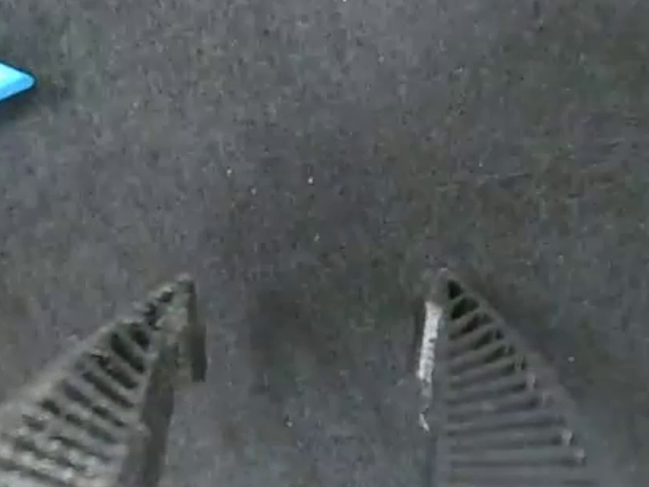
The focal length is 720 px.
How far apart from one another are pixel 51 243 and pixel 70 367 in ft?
0.14

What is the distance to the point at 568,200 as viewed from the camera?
13.2 cm

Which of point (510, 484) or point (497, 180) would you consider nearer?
point (510, 484)

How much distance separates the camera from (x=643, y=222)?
0.13 meters

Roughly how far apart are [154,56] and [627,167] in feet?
0.28

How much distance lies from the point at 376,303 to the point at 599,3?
0.07 m

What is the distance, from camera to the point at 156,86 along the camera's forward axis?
12.9 centimetres

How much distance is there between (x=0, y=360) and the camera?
0.14 meters

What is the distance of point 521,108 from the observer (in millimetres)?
130

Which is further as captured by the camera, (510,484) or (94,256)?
(94,256)

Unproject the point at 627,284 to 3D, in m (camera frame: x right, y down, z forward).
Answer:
(0.053, 0.007, 0.134)

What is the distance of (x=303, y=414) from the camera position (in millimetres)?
137

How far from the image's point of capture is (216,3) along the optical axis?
0.419 feet

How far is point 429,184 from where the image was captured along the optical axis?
5.18 inches

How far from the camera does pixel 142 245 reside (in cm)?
13.3

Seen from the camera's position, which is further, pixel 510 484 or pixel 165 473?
pixel 165 473

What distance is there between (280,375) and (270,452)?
0.049ft

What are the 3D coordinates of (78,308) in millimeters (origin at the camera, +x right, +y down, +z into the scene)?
(-47, 12, 134)

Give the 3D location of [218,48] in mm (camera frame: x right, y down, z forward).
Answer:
(-19, -36, 129)

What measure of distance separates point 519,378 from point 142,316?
0.185ft
